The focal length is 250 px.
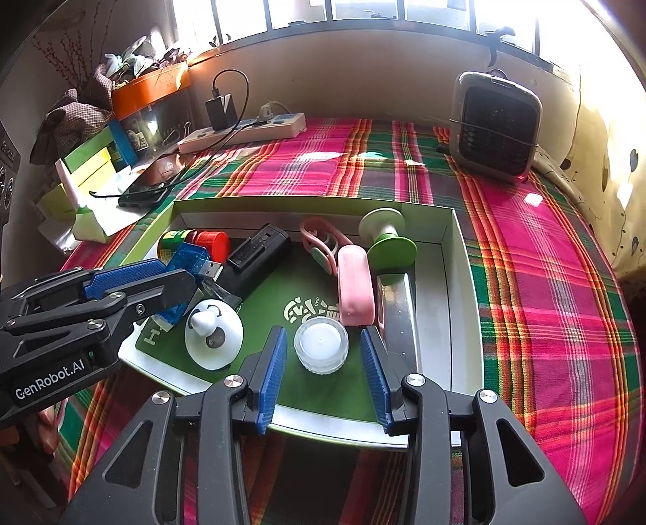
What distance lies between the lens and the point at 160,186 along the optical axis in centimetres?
28.3

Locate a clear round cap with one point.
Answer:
(320,349)

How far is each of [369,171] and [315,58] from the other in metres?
0.337

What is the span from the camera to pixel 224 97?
34.4 cm

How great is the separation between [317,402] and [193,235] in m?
0.141

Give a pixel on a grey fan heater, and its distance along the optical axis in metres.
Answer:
(494, 125), 0.197 metres

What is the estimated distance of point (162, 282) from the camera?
0.107 meters

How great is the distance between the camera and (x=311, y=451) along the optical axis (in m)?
0.099

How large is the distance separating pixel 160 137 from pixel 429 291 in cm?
65.2

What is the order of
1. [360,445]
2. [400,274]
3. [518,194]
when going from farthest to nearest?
[518,194] → [400,274] → [360,445]

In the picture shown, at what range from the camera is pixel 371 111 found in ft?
1.361

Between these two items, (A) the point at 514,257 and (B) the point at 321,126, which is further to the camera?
(B) the point at 321,126

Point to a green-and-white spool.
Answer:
(386, 238)

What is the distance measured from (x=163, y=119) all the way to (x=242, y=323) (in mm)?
598

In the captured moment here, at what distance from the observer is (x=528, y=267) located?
0.156m

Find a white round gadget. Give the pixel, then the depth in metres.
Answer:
[214, 334], 0.123 metres

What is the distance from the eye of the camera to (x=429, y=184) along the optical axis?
0.778ft

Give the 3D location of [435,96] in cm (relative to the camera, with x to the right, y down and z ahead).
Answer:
(21.6, -32.9, 34.7)

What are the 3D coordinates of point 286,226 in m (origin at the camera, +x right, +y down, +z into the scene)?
(-0.027, -0.035, 0.190)

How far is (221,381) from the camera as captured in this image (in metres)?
0.077

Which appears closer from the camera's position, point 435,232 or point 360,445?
point 360,445
